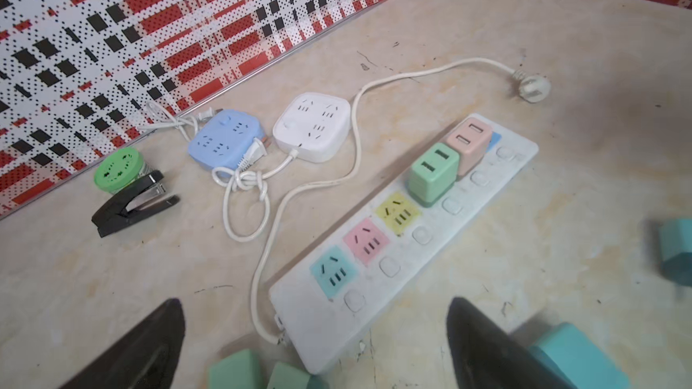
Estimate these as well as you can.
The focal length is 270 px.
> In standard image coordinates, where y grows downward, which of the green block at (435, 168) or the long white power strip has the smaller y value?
the green block
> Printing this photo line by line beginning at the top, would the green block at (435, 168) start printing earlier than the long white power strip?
yes
